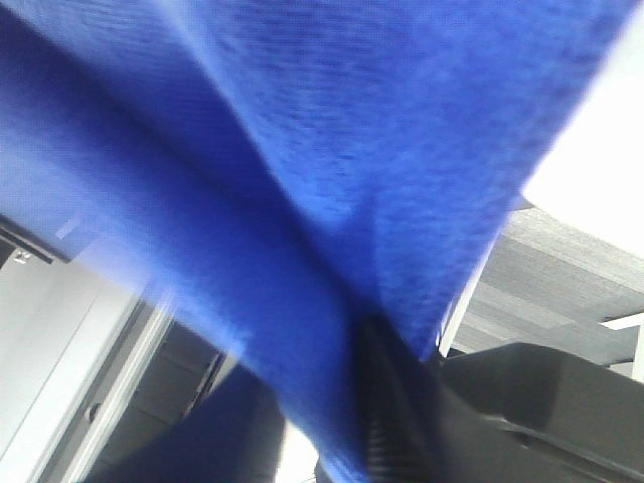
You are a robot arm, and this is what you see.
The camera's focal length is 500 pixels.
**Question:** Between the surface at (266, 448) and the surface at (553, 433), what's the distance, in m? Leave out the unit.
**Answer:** 0.142

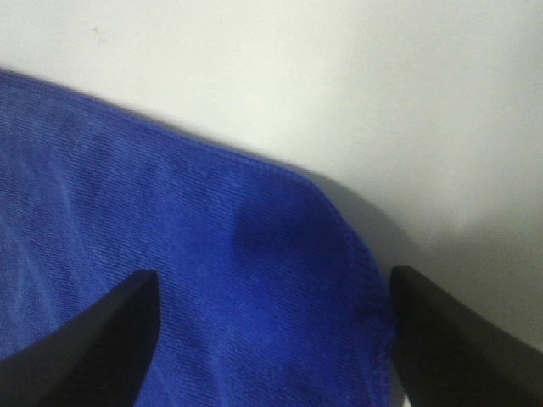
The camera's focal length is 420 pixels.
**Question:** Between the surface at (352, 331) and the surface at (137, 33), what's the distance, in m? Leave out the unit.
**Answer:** 0.126

